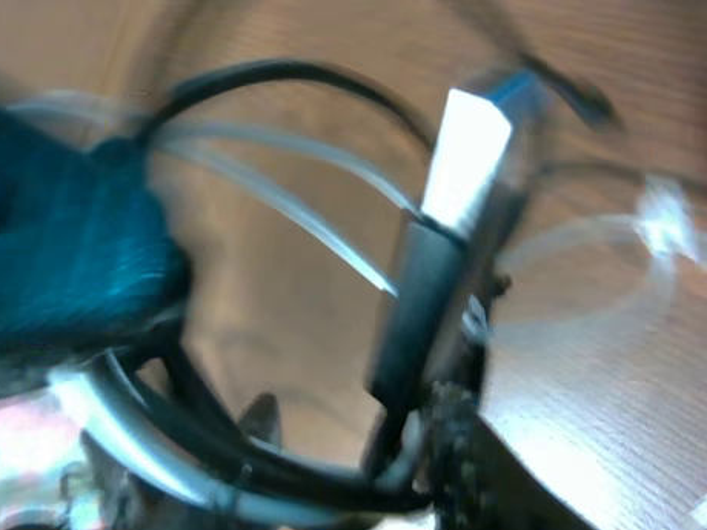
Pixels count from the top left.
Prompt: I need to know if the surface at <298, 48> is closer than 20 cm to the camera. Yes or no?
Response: no

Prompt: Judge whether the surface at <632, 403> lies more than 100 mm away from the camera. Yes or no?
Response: yes

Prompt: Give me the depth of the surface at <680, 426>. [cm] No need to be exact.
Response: 24 cm

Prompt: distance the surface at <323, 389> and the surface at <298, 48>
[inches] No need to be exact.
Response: 12 in

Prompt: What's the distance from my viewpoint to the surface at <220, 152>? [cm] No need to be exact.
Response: 53 cm

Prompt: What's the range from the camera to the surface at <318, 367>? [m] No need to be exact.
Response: 0.39 m

